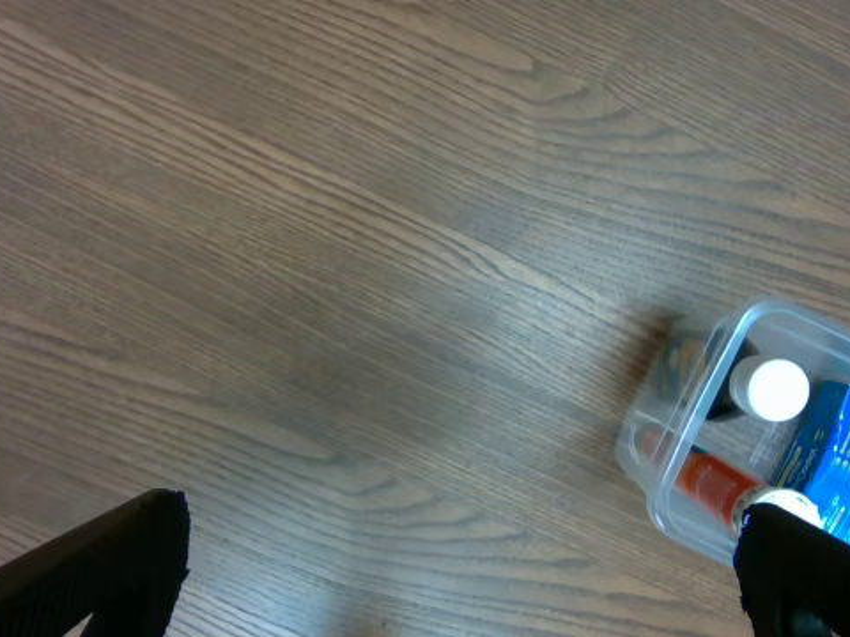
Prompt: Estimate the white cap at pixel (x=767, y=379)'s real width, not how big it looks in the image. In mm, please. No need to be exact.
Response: Around 35mm.

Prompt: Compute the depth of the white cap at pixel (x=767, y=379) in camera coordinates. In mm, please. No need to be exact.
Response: Around 266mm.

